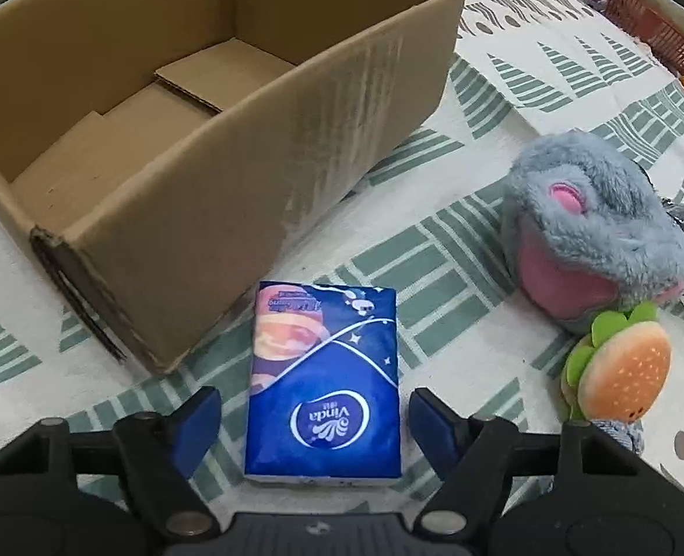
At what distance from the camera does the blue tissue pack near [323, 383] appear? No need to be exact. Answer in a sentence. The depth of the blue tissue pack near [323, 383] is 13 centimetres.
Is the distance from the camera to the patterned blanket near [444, 247] greater than the distance to the burger plush near [617, 370]? Reply YES or NO. YES
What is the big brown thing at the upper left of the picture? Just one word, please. Box
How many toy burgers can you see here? There is one toy burger.
What's the camera's distance to the grey plush near [596, 230]? No need to be exact. Answer in a sentence. From where the picture was taken, the grey plush near [596, 230] is about 14 centimetres away.
Length of the straight line joining the blue tissue pack near [323, 383] and the spot at pixel [472, 248]? No need to be exact. Reply in plain English. Straight-line distance, the blue tissue pack near [323, 383] to the spot at pixel [472, 248]: 10 centimetres.
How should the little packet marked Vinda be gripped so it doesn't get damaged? Hold it lightly by its two long sides so the soft pack isn't crushed.
